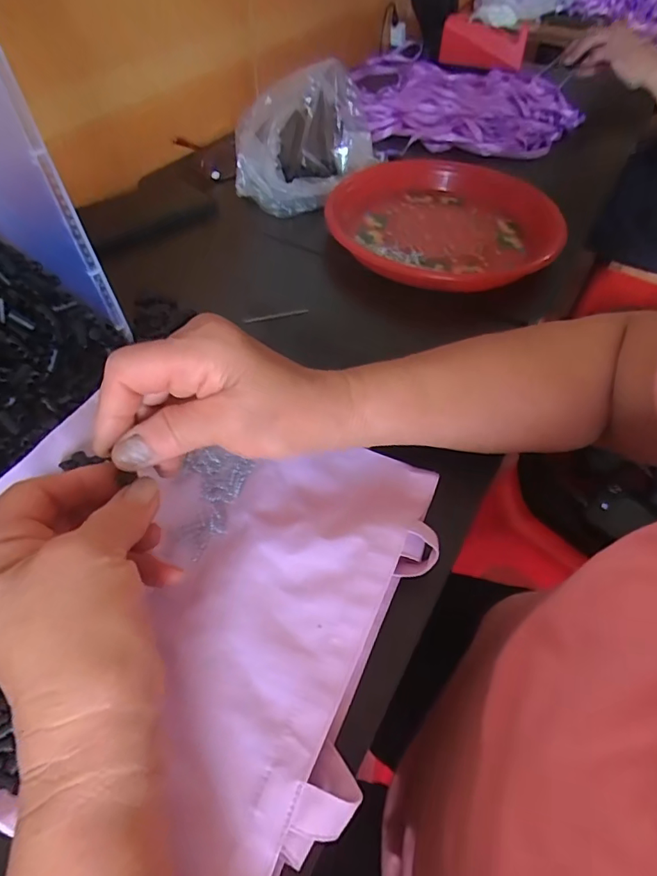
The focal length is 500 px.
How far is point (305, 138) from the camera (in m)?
0.50
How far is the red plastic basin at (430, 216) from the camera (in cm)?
51.5
